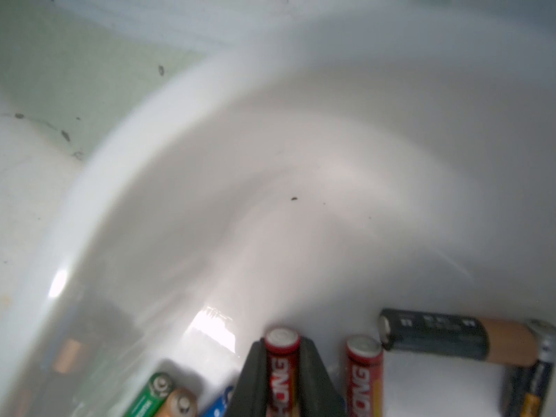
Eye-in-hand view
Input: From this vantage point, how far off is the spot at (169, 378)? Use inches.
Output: 4.0 in
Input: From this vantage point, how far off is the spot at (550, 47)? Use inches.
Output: 3.3 in
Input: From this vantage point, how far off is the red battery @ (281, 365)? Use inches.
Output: 3.3 in
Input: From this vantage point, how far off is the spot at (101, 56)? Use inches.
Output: 3.7 in
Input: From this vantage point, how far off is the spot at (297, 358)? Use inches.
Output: 3.4 in
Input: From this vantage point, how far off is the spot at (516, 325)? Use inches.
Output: 3.4 in
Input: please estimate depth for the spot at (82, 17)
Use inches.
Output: 3.7 in
